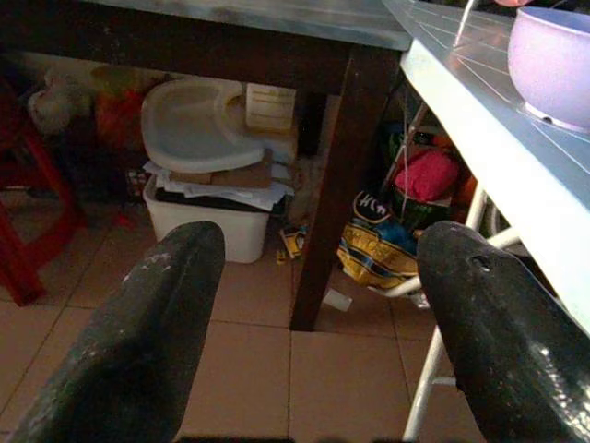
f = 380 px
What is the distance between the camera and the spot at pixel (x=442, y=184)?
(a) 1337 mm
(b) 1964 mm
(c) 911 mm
c
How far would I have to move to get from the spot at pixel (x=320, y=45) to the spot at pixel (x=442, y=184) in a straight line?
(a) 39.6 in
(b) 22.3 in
b
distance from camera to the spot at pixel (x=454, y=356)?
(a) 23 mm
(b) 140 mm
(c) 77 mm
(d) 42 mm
c
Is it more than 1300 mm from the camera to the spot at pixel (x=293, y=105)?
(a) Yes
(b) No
b
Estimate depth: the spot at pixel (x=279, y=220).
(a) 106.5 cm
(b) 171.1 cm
a
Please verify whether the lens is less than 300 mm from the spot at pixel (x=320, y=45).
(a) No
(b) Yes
a
